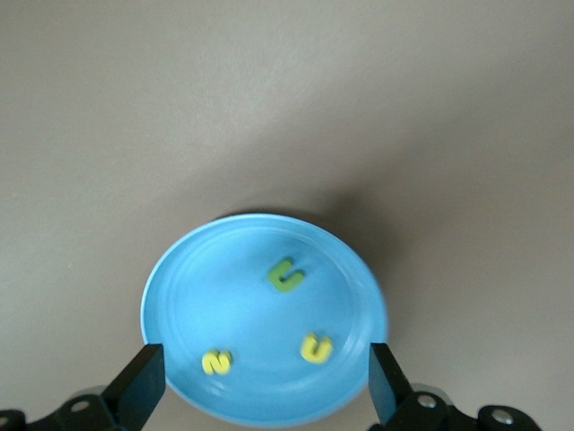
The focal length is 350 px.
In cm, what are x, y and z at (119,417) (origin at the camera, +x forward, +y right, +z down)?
(11.2, -5.5, 6.4)

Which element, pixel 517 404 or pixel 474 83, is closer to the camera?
pixel 474 83

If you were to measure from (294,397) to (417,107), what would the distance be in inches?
10.40

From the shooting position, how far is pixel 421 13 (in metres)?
0.24

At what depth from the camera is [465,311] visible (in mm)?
299

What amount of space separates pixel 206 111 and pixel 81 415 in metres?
0.21

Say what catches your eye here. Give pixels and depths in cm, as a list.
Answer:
- blue plate (235, 285): 28.9 cm

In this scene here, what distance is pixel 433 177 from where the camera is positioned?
26.7 centimetres

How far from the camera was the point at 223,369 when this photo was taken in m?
0.31

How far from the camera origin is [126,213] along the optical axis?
27.8 centimetres

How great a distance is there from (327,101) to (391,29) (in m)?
0.06

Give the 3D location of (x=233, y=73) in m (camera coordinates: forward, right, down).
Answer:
(0.248, -0.040, -0.104)

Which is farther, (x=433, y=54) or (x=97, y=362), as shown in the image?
(x=97, y=362)

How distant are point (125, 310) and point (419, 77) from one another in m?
0.30

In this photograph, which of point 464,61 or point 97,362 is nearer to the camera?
point 464,61

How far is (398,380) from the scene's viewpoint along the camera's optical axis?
118 millimetres

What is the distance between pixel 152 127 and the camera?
25.9cm

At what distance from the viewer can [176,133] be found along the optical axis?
26.0cm
